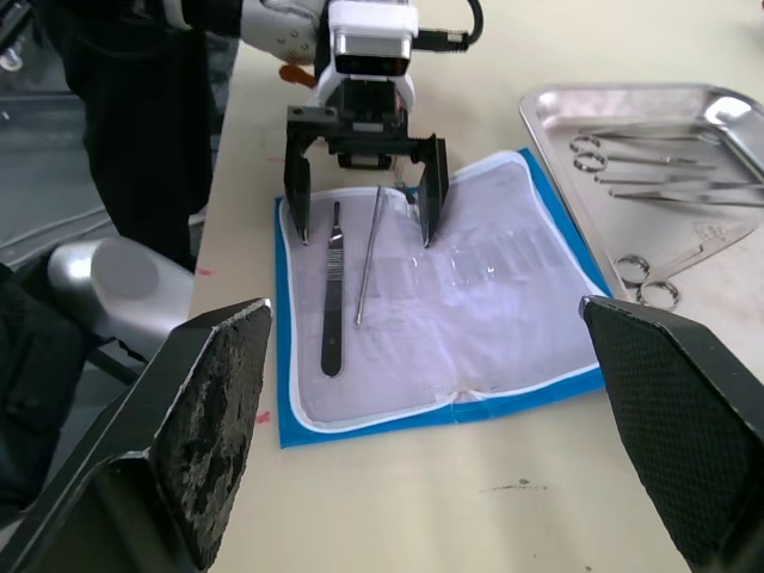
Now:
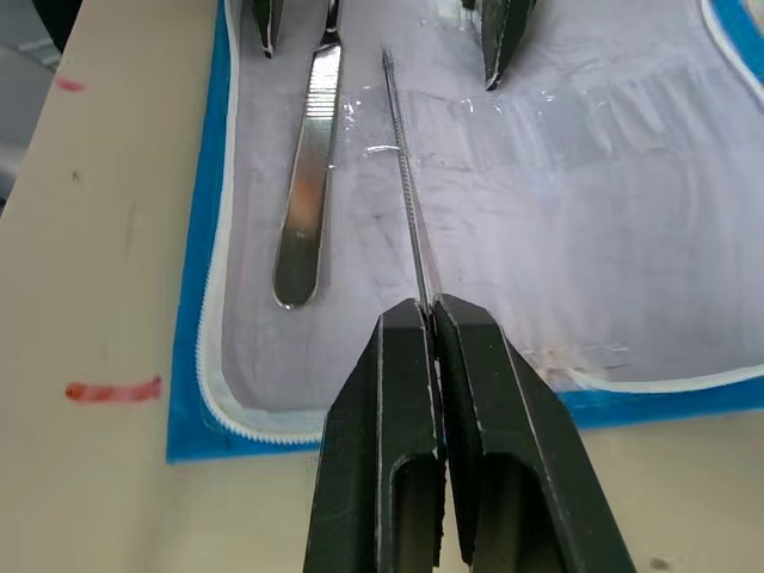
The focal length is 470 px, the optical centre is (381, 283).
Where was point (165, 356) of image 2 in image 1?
[271, 404]
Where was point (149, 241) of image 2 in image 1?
hidden
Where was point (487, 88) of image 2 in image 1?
[424, 248]
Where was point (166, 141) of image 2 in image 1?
[257, 297]
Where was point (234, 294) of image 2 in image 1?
[302, 370]
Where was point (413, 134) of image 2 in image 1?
[383, 283]
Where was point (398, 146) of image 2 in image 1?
[375, 291]
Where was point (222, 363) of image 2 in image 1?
[300, 403]
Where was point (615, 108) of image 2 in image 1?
[490, 253]
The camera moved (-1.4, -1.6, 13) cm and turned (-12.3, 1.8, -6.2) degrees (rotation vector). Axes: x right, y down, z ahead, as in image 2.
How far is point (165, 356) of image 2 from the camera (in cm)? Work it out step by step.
Same point in image 1: (271, 404)
Lens distortion: small
With the camera's turn undone = (271, 404) rotated by (12.3, -1.8, 6.2) degrees = (252, 288)
Disparity in x = 252 - 165 = 87 px
Pixels from centre = 252 - 381 = -129 px
Depth = (focal length · move right - pixels from centre · move ahead) / disparity = (470 · (-1.4) - (-129) · 13) / 87 = (-658 - (-1677)) / 87 = 1019 / 87 = 11.7 cm
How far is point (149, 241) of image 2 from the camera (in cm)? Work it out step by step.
Same point in image 1: hidden, so can't triangulate
Depth ≈ 13.2 cm
